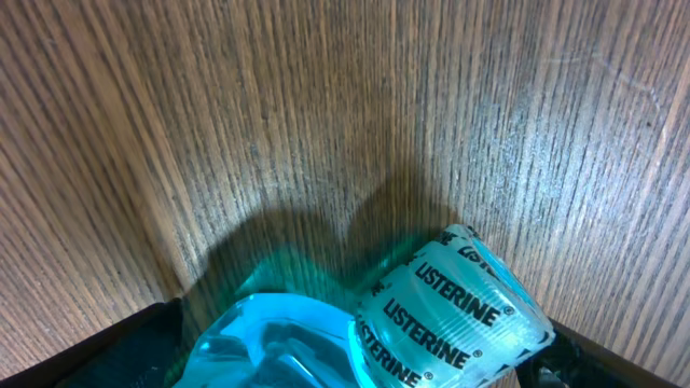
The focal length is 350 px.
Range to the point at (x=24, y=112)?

around 0.074 m

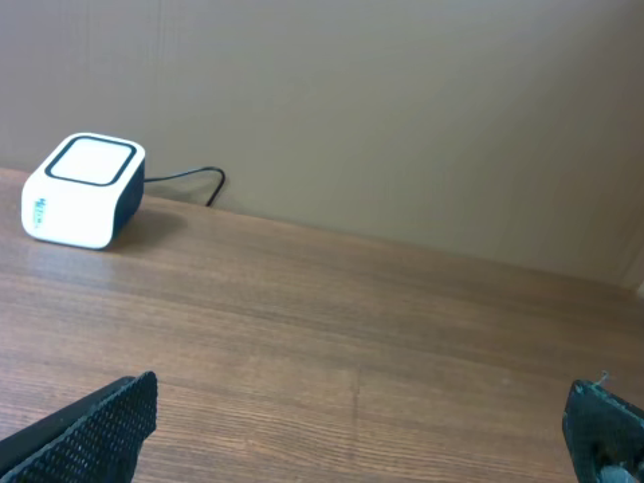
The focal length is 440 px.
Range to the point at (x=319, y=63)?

around 0.551 m

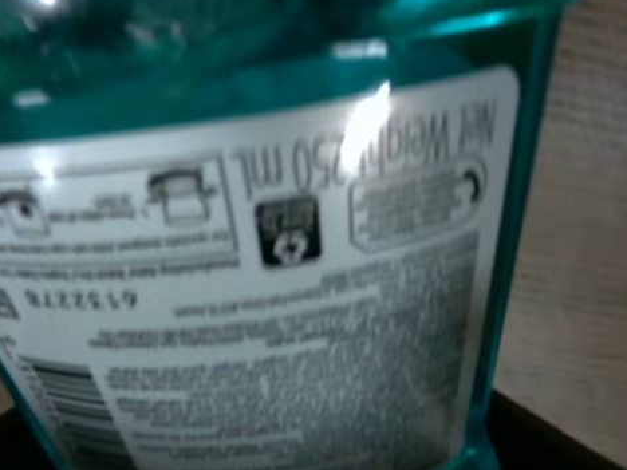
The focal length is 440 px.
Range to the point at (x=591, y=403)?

around 0.108 m

